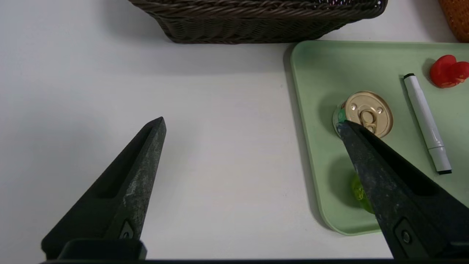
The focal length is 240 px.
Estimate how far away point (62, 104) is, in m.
0.28
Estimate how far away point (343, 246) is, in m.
0.28
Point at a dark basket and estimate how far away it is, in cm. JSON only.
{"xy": [198, 21], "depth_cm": 26.0}
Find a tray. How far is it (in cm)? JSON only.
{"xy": [341, 68], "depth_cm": 35.4}
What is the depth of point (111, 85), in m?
0.29
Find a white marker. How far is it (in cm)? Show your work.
Pixel: (434, 141)
Edges: (409, 74), (445, 173)
Size in the image = sqrt((445 - 409)^2 + (173 - 74)^2) = 105 px
Actual size ≈ 15.1 cm
Depth = focal length * actual size / size in the image = 240 * 15.1 / 105 = 34.5 cm
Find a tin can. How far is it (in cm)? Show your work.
Pixel: (365, 109)
Edges: (334, 111), (392, 115)
Size in the image = sqrt((392 - 334)^2 + (115 - 111)^2) = 58 px
Actual size ≈ 7.1 cm
Depth = focal length * actual size / size in the image = 240 * 7.1 / 58 = 29.4 cm
